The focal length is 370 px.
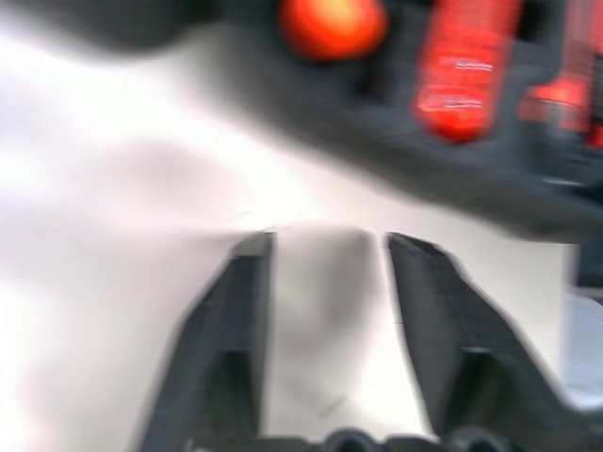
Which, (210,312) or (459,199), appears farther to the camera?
(459,199)

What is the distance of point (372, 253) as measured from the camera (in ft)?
0.356

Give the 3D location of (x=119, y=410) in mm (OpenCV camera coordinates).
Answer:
(-41, 41, 83)

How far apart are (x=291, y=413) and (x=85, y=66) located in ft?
0.359

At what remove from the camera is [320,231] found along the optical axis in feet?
0.356

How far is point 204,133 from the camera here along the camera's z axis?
4.23 inches

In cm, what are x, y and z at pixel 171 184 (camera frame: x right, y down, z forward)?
(-3.6, -1.2, 10.3)

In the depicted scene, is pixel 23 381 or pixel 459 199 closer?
pixel 23 381

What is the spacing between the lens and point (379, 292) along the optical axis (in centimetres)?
10.5

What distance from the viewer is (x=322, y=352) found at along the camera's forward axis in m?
0.099

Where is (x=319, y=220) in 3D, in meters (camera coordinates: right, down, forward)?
(0.005, -0.002, 0.109)

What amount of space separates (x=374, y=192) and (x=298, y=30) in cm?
5.2

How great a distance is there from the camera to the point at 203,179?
0.343ft

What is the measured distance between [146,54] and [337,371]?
10.4 centimetres

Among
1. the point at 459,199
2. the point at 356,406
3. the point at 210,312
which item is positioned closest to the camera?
the point at 210,312

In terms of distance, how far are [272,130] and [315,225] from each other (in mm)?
31

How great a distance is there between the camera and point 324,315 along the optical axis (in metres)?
0.101

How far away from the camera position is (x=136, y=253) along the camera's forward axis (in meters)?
0.096

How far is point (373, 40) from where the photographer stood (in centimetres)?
10.9

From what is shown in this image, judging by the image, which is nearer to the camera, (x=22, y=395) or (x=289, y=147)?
(x=22, y=395)

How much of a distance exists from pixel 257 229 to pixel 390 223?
0.130 feet

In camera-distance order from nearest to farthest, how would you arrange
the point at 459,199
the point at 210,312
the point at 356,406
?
the point at 210,312 → the point at 356,406 → the point at 459,199
